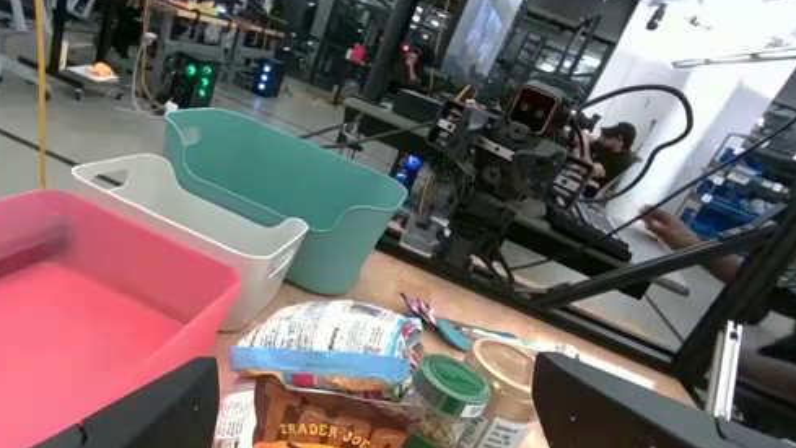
finger-to-green-lidded jar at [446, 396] gap	19.4cm
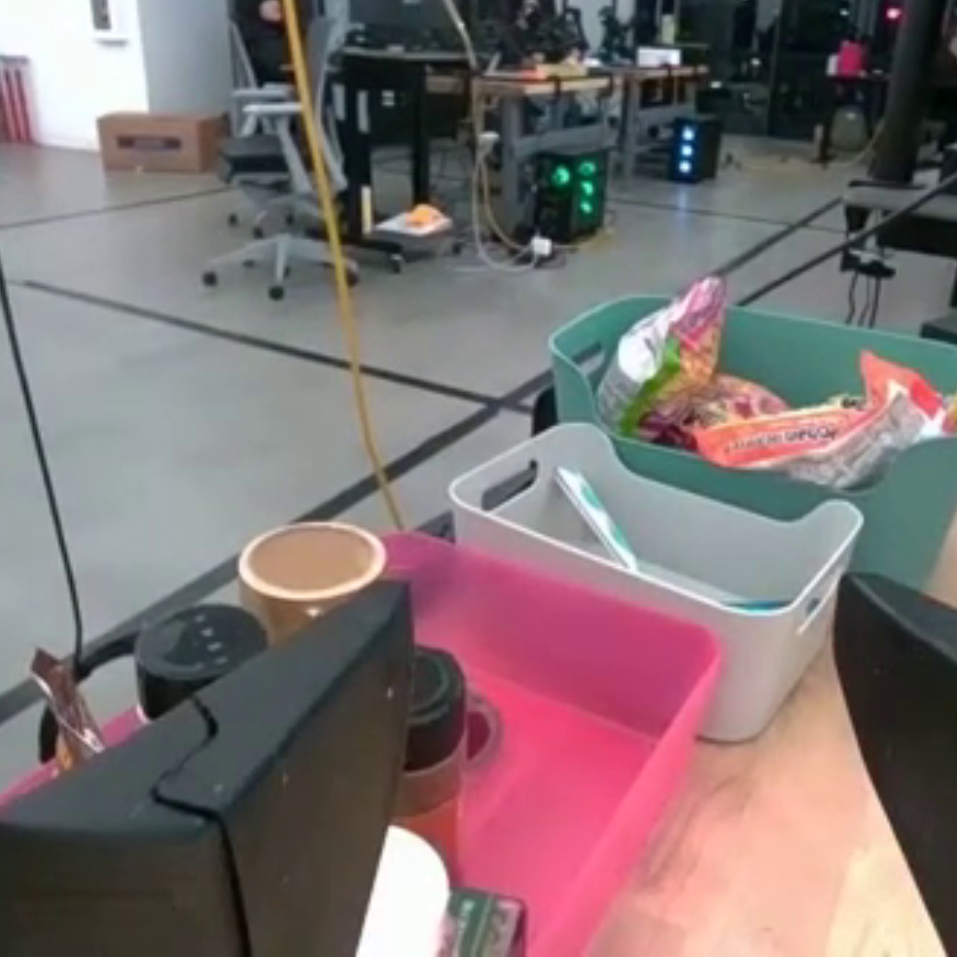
finger-to-pink tray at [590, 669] gap	36.0cm
